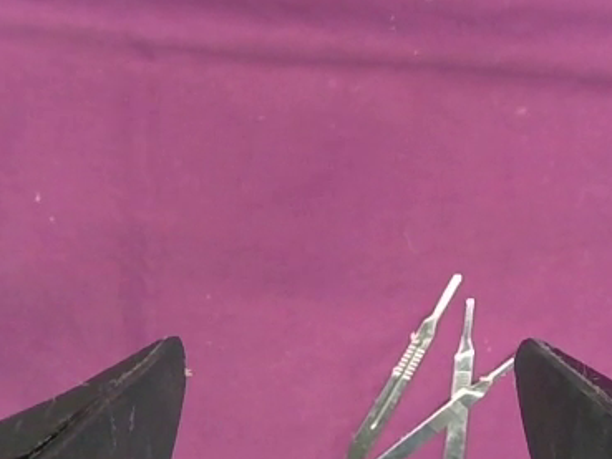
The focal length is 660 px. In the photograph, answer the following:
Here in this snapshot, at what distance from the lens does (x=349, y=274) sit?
322mm

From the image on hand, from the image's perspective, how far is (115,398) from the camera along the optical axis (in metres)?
0.11

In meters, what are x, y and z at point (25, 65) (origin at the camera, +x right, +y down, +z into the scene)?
(-0.128, -0.075, 0.313)

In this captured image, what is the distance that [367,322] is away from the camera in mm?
330

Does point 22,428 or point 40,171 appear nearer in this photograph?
point 22,428

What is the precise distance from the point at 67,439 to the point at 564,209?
0.831ft

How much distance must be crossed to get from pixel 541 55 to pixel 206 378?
237 millimetres

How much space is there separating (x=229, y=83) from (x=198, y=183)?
51mm

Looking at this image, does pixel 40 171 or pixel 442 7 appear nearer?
pixel 442 7

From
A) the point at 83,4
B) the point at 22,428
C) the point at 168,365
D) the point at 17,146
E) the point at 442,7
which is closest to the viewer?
the point at 22,428

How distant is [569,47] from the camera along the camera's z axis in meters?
0.26

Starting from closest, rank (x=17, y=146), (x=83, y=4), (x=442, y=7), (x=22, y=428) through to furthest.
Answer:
1. (x=22, y=428)
2. (x=442, y=7)
3. (x=83, y=4)
4. (x=17, y=146)

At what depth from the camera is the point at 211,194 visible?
0.32 m

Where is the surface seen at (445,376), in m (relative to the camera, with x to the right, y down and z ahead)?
(0.073, 0.077, 0.334)

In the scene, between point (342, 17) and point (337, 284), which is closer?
point (342, 17)

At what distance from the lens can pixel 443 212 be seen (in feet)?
0.99

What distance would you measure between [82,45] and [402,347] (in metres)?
0.21

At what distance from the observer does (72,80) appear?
0.31 meters

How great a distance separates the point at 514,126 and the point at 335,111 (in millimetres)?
78

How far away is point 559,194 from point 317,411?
0.17 m

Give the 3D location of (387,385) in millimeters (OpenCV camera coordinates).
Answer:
(43, 83, 342)

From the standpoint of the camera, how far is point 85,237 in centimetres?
34.2

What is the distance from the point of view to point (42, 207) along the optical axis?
0.34m
